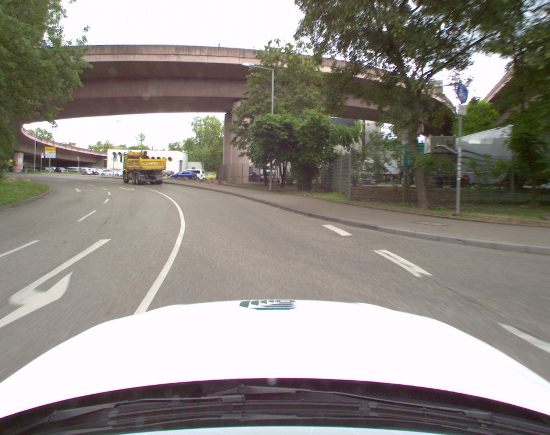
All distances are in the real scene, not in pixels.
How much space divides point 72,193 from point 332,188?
1835cm

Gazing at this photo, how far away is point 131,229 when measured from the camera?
9.33 meters

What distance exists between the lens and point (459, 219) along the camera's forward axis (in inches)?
392

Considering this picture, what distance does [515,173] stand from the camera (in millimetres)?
18200

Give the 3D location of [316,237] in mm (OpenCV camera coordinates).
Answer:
(911, 423, 7907)

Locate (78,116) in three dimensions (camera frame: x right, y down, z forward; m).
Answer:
(-24.50, -12.33, 40.46)

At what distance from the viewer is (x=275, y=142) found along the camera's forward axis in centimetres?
2042

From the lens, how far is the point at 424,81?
10.4 meters

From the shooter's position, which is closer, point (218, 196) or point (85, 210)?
point (85, 210)

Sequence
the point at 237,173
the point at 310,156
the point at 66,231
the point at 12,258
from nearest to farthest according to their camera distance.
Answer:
the point at 12,258 < the point at 66,231 < the point at 310,156 < the point at 237,173

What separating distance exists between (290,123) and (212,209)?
913 centimetres

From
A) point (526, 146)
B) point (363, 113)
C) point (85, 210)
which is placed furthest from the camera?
point (363, 113)

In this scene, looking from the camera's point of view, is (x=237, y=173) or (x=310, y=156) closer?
(x=310, y=156)

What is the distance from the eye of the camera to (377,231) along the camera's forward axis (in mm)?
8552

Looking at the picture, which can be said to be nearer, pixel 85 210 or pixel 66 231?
pixel 66 231

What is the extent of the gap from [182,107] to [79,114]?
1312cm

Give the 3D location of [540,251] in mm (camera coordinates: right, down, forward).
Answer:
(4722, 557, 6425)

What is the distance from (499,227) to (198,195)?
54.3 ft

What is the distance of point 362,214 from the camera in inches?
429

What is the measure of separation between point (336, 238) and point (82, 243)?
5654 mm

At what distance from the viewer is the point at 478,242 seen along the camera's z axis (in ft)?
23.0

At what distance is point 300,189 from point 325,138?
3810mm

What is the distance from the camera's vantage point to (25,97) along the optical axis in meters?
19.9
